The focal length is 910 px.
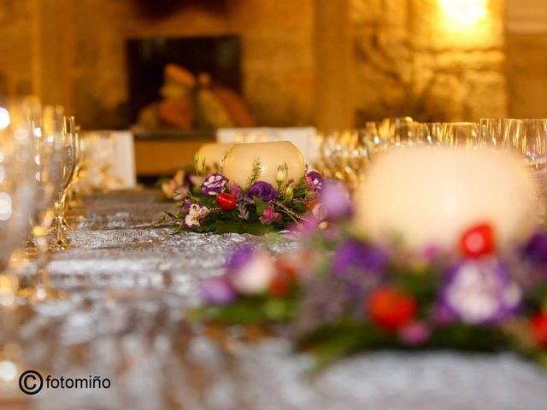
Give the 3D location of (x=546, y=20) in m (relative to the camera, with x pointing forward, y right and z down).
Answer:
(6.37, 1.92, -1.30)

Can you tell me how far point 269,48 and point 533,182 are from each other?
16.6ft

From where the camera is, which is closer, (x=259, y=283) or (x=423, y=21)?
(x=259, y=283)

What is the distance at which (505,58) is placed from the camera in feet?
19.5

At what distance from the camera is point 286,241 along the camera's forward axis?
1.08 meters

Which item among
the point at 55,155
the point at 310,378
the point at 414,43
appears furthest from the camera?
the point at 414,43

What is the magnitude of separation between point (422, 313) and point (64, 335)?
0.25 m

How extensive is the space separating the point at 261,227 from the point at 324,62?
4.65 meters

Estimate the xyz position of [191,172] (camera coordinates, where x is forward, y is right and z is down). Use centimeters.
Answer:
(209, -19, -7)

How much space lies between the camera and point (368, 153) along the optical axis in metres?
2.01

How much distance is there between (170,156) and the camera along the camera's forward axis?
605cm

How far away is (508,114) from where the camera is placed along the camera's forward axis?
6180mm

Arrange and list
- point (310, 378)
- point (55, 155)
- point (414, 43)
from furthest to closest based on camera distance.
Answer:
point (414, 43) > point (55, 155) > point (310, 378)

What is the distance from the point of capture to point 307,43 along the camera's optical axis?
614 centimetres

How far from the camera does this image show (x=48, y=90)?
5.91m

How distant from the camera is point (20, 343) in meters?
0.63

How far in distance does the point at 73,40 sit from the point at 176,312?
582 cm

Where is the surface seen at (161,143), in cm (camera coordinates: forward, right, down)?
(605, -74, -41)

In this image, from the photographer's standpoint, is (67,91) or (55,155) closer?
(55,155)

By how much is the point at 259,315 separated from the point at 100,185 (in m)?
2.23

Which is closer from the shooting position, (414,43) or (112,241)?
(112,241)

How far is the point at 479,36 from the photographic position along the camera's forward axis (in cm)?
580

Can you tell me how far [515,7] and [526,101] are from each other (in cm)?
67
